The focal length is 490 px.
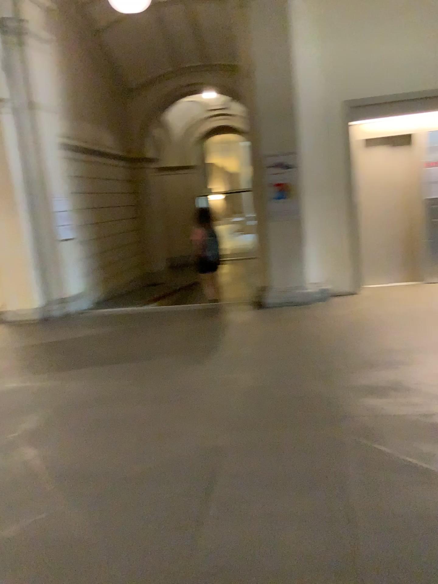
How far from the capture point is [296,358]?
4.58 meters

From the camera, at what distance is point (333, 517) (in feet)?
7.60

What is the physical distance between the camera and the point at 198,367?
15.3ft

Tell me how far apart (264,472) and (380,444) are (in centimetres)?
74

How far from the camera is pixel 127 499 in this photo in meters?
2.62

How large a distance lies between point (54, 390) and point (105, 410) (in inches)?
33.1

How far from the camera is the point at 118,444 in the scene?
3.24 m

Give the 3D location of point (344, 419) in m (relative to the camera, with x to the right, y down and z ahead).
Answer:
(0.85, 0.90, 3.26)

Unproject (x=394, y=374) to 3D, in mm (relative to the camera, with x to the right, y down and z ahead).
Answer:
(1443, 723, 3965)

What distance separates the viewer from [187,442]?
3182 millimetres

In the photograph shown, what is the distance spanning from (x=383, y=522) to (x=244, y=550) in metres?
0.66

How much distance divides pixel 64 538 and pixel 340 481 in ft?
4.69

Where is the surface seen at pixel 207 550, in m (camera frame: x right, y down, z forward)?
(-0.05, 1.19, 2.19)

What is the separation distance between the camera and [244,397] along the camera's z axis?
12.5 feet

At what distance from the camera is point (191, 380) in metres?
4.30

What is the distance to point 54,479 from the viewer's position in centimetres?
289

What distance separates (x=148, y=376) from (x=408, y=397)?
2.27 metres
